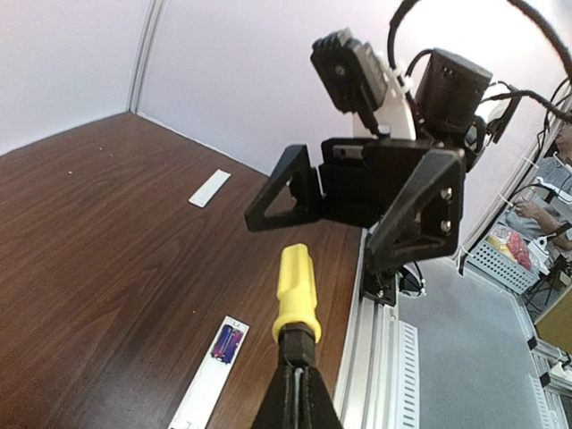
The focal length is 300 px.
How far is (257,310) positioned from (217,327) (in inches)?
2.51

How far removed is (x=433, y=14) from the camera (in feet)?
1.594

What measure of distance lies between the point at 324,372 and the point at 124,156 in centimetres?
53.9

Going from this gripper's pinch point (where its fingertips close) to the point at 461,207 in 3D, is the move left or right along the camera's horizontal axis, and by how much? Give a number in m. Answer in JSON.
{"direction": "right", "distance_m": 0.100}

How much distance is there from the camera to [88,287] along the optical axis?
29.9cm

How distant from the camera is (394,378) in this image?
0.361 meters

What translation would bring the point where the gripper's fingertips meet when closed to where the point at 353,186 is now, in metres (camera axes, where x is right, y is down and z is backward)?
(0.046, -0.082, -0.139)

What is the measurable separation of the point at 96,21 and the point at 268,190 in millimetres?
671

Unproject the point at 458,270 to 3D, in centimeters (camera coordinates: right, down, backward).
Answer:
(42.1, 12.1, -68.8)

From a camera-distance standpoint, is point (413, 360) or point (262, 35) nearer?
point (413, 360)

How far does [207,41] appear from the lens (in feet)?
2.106

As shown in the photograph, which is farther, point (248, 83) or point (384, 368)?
point (248, 83)

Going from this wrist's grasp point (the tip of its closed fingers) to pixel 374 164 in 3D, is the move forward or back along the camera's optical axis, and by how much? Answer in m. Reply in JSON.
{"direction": "forward", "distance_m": 0.108}

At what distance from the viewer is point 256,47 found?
2.052ft

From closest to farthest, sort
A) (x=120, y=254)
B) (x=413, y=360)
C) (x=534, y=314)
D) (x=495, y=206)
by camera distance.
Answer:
(x=120, y=254) → (x=413, y=360) → (x=495, y=206) → (x=534, y=314)

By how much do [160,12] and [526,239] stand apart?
1518 millimetres

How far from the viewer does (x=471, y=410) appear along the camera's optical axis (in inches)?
13.57

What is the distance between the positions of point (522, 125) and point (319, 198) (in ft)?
2.019

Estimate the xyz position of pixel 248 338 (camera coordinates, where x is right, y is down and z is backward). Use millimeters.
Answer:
(-55, 138, -342)

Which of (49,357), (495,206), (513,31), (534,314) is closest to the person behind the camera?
(49,357)

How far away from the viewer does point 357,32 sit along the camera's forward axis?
1.823 ft

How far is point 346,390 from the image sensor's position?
12.96 inches

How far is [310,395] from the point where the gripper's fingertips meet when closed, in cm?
2.2

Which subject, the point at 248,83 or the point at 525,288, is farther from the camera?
the point at 525,288

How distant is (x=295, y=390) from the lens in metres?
0.079

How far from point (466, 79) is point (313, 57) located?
123mm

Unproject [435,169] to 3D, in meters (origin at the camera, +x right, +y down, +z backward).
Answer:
(0.076, -0.029, -0.148)
